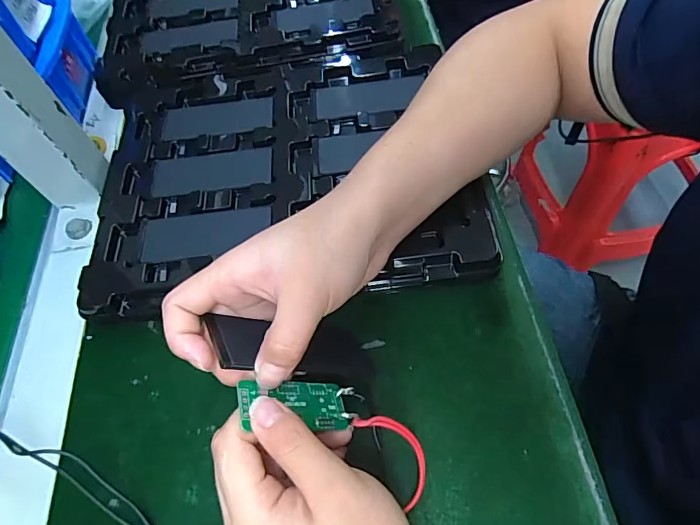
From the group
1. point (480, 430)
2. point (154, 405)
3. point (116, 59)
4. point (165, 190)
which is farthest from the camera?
point (116, 59)

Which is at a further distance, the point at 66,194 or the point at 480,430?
the point at 66,194

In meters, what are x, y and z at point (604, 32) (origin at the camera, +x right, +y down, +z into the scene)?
(0.149, -0.135, 0.268)

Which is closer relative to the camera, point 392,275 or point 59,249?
point 392,275

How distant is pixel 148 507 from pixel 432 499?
0.155 metres

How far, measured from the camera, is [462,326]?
0.286 metres

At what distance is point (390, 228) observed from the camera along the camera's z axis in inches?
9.68

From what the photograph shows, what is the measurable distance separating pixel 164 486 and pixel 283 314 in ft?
0.447

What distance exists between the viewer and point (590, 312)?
1.623 feet

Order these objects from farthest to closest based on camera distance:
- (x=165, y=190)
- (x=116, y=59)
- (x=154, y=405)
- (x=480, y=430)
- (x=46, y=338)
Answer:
(x=116, y=59) → (x=165, y=190) → (x=46, y=338) → (x=154, y=405) → (x=480, y=430)

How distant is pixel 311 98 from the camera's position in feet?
1.250

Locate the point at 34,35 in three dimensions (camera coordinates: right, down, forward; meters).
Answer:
(-0.255, -0.184, 0.369)

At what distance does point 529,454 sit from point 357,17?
379mm

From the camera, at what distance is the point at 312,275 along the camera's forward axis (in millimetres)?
211

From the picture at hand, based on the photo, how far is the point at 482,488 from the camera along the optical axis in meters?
0.240

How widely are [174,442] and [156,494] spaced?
28mm

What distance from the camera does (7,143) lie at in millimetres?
303

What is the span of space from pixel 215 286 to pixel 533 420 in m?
0.188

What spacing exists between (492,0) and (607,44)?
1.818ft

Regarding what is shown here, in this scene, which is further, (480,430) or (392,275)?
(392,275)

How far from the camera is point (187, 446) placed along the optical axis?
0.880 feet

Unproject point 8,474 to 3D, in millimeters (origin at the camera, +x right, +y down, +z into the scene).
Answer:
(-199, 123, 265)

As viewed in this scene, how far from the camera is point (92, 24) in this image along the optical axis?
48.3cm
